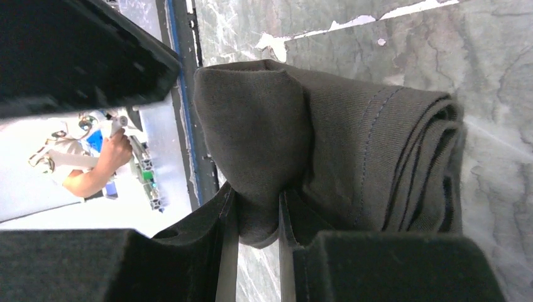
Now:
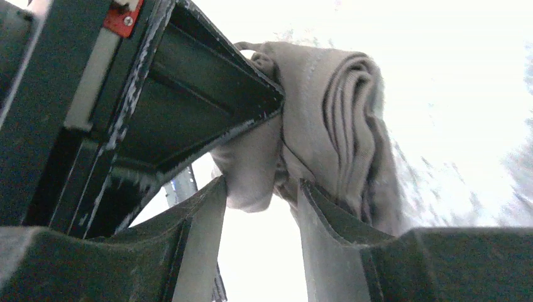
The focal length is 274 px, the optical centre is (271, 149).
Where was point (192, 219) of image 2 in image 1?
on the gripper
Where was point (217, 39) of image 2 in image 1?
moved
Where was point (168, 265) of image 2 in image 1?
on the gripper
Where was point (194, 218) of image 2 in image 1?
on the gripper
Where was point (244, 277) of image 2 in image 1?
out of view
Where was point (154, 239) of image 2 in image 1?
on the gripper
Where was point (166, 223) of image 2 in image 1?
on the gripper
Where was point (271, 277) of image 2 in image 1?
out of view
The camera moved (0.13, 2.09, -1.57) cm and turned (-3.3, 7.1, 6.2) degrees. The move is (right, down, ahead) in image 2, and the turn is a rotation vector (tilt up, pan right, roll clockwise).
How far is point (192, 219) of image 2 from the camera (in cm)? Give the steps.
Same point in image 1: it moves with the camera, so can't triangulate
Depth by eye ≈ 8.8 cm
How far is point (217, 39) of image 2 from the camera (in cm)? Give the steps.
Same point in image 1: it moved, so can't triangulate
Depth by eye ≈ 10.3 cm
